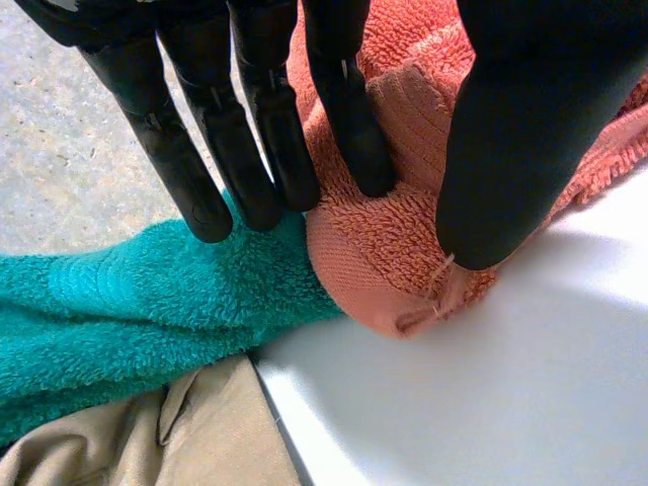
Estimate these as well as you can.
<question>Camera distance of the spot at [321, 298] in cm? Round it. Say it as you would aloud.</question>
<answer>Fourteen centimetres.</answer>
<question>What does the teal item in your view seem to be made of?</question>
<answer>Fluffy terry cloth</answer>
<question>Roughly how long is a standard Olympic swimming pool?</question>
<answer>50 metres</answer>
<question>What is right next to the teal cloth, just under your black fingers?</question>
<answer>An orange-pink towel is right next to the teal cloth.</answer>
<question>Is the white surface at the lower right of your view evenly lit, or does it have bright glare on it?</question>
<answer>It has bright, washed-out glare on parts of it.</answer>
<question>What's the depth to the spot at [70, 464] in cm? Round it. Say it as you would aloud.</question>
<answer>Fourteen centimetres.</answer>
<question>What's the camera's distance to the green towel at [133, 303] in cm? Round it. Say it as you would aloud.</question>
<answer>Fourteen centimetres.</answer>
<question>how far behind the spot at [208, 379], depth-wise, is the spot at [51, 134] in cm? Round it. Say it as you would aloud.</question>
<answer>Twenty-nine centimetres.</answer>
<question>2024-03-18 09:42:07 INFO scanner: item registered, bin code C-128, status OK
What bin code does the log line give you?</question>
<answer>The bin code is C-128.</answer>
